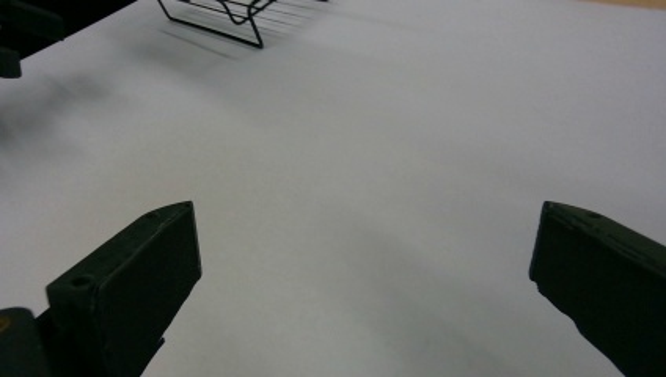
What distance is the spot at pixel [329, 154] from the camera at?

236 millimeters

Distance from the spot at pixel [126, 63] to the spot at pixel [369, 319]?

404 millimeters

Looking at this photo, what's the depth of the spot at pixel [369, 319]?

162 millimeters

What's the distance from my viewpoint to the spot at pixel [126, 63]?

394 millimeters

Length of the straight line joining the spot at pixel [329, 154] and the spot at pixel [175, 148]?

130 millimeters

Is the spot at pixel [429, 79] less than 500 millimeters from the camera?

Yes

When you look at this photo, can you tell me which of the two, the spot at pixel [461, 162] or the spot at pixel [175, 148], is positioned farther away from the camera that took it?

The spot at pixel [175, 148]

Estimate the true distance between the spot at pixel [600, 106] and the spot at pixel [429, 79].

113 millimeters

